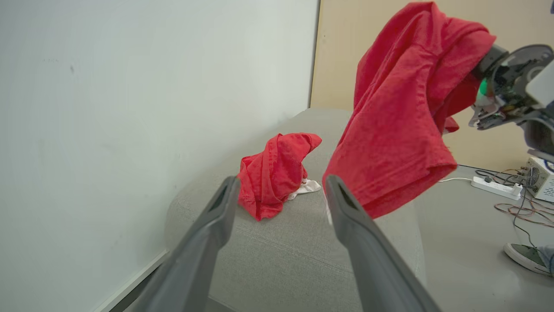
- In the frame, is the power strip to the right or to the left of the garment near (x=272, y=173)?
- Right
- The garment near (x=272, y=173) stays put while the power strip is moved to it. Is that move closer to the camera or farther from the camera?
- Closer
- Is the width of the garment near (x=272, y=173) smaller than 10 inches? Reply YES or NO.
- YES
